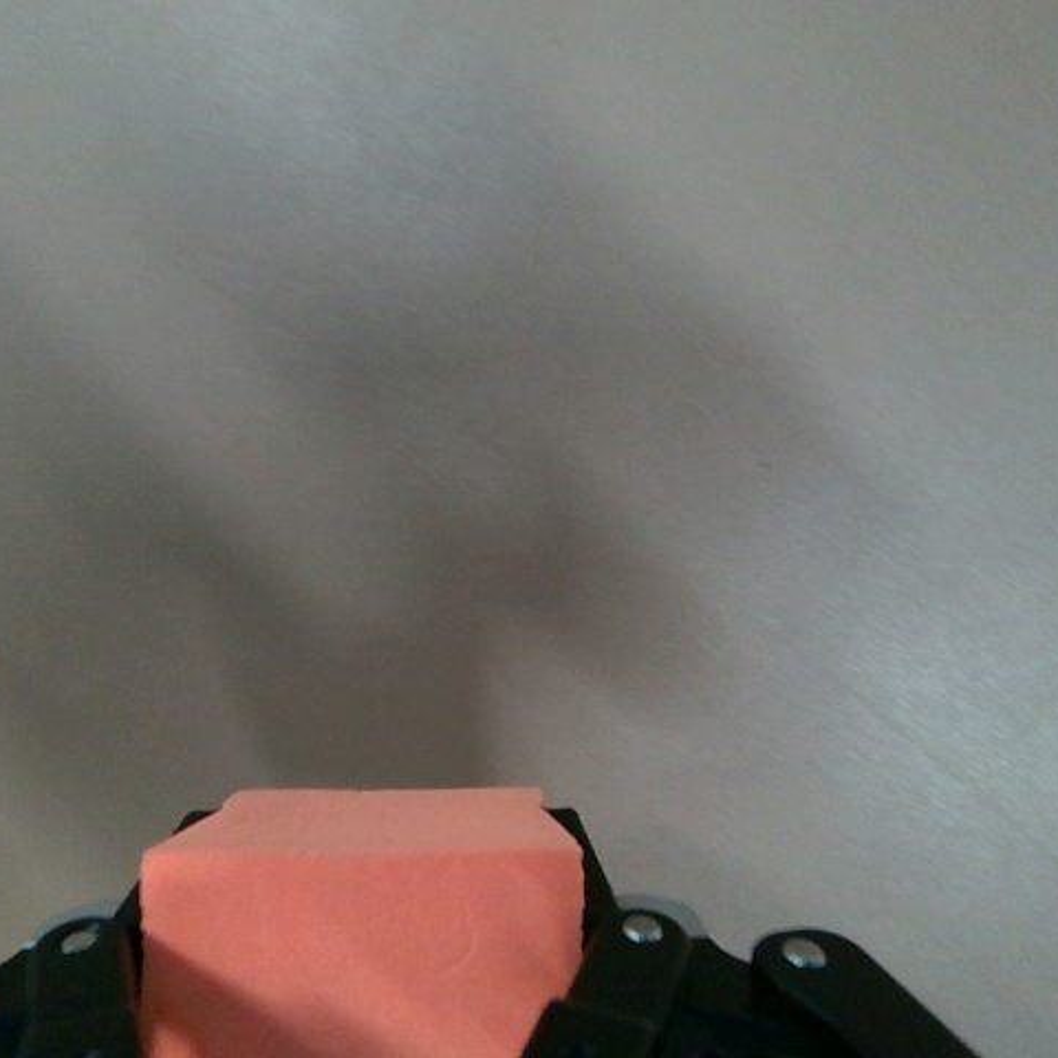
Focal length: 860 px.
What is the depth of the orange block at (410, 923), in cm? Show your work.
Real span ≈ 6.0 cm
Opposite edges: (144, 923), (578, 923)
Span in pixels = 578 - 144 = 434 px
Depth = focal length · real span / span in pixels = 860 · 6.0 / 434 = 11.9 cm
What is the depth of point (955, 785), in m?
0.204
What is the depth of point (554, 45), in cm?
21.5
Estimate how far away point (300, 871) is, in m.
0.117
